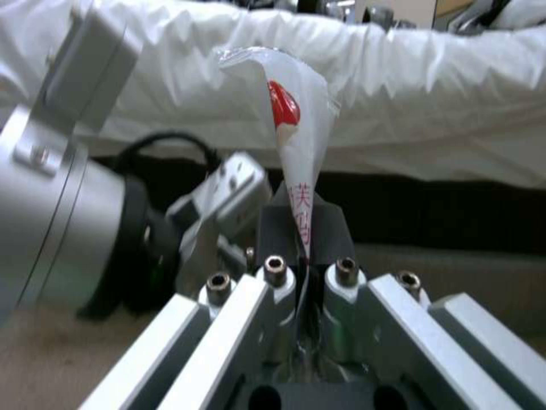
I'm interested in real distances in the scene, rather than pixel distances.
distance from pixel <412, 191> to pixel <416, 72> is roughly 199 mm
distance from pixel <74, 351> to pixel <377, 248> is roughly 677 mm
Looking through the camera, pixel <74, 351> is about 577 mm away.
